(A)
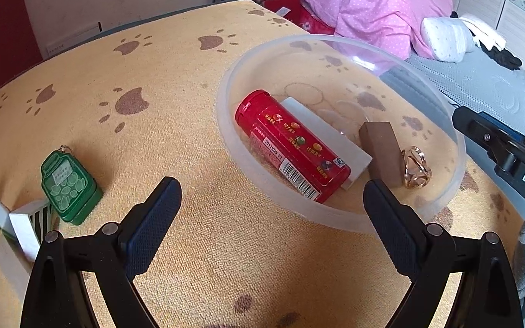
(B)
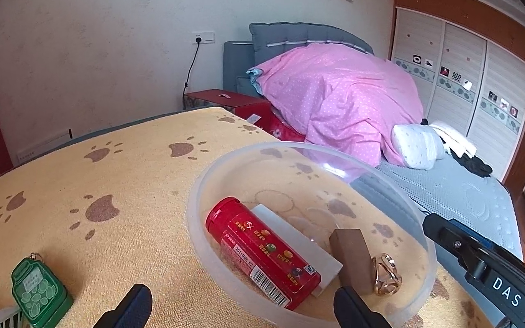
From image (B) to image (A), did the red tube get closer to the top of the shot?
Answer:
yes
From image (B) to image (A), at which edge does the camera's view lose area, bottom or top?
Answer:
top
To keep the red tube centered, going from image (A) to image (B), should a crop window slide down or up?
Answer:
down
